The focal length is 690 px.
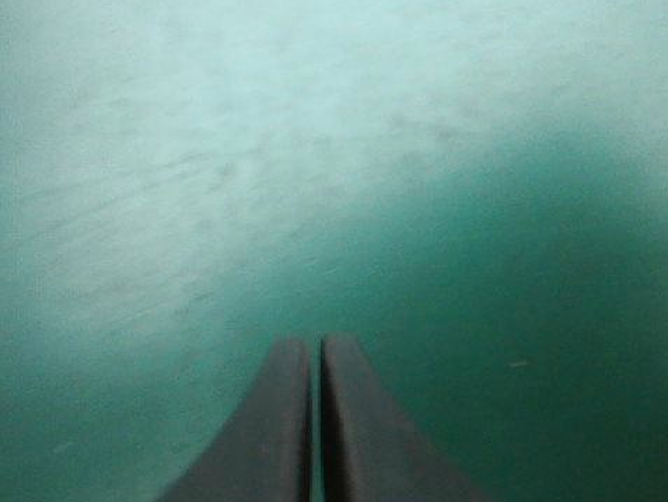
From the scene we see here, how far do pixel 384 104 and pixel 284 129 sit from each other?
4.4 cm

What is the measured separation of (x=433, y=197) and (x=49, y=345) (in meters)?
0.153

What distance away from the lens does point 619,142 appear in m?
0.316

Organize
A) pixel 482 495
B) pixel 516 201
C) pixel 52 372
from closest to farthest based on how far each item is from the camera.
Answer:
pixel 482 495, pixel 52 372, pixel 516 201

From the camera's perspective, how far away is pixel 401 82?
0.282 metres

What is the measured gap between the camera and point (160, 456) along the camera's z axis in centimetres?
23.4

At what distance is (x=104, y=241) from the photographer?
0.235 m

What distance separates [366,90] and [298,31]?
0.035 metres

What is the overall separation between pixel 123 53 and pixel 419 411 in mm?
170

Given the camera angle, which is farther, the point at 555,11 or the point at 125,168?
the point at 555,11

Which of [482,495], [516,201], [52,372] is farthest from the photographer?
[516,201]

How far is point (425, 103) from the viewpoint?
28.4 centimetres

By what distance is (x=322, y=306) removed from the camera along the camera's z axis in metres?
0.259

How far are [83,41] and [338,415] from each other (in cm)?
19.7

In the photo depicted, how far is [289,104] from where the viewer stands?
0.264 m

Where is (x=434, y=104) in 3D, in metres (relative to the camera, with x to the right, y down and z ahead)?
(0.042, -0.061, 0.286)

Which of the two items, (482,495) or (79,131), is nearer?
(482,495)

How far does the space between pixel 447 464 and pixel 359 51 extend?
0.222 meters

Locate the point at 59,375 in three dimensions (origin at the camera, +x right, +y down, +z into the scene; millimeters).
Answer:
(-89, 40, 226)

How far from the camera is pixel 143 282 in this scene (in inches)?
9.37

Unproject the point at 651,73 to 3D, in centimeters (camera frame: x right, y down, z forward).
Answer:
(14.8, -8.3, 32.7)

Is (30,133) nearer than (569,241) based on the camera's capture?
Yes

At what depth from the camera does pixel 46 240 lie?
0.228m
